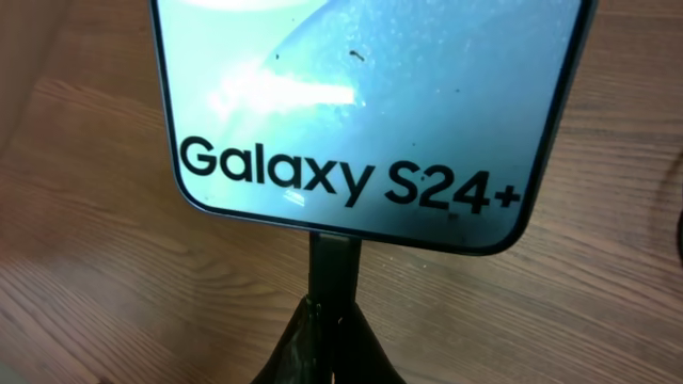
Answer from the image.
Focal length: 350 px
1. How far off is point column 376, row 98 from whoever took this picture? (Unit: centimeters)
around 6.0 centimeters
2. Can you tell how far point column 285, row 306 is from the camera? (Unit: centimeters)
around 38.4 centimeters
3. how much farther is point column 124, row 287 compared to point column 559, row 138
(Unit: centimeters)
around 13.3 centimeters
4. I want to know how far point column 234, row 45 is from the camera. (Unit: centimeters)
around 6.3 centimeters
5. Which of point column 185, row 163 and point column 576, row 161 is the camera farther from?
point column 576, row 161
